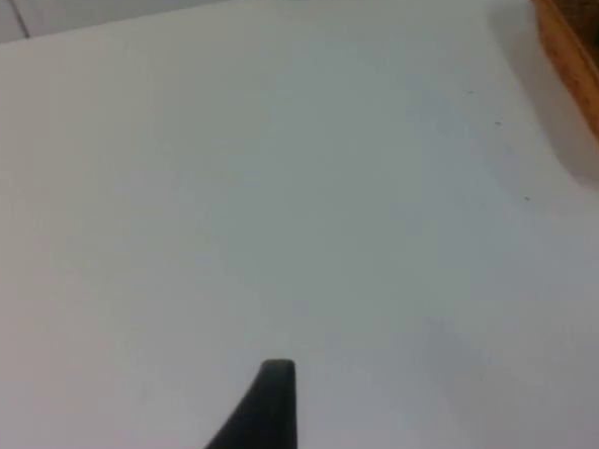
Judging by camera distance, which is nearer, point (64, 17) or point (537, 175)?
point (537, 175)

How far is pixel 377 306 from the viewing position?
46.1 cm

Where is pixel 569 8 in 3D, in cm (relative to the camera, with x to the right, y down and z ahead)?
(28.9, -23.2, 66.8)

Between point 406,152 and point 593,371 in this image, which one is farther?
point 406,152

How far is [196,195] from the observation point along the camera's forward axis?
1.773ft

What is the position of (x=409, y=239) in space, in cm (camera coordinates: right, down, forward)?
(8.9, 1.2, 50.1)

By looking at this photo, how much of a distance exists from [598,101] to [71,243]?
0.450 meters

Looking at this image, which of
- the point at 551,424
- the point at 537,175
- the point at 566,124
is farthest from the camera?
the point at 566,124

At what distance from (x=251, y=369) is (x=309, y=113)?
276 millimetres

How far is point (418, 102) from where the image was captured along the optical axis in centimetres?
61.0

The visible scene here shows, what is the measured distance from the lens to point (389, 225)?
51.1 centimetres

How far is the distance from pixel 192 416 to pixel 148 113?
0.319 meters

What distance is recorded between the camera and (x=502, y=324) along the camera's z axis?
1.470ft

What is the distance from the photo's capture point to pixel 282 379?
0.346ft

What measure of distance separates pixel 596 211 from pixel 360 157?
0.666 feet

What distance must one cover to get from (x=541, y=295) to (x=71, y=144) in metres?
0.432

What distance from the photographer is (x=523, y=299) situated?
0.461 metres

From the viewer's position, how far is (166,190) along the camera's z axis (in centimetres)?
54.5

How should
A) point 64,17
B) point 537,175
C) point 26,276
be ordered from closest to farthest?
1. point 26,276
2. point 537,175
3. point 64,17

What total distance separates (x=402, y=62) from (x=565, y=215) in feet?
0.799

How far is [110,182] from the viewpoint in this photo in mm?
554

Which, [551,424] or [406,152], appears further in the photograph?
[406,152]

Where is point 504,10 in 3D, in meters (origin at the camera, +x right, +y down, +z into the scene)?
(0.232, -0.242, 0.707)
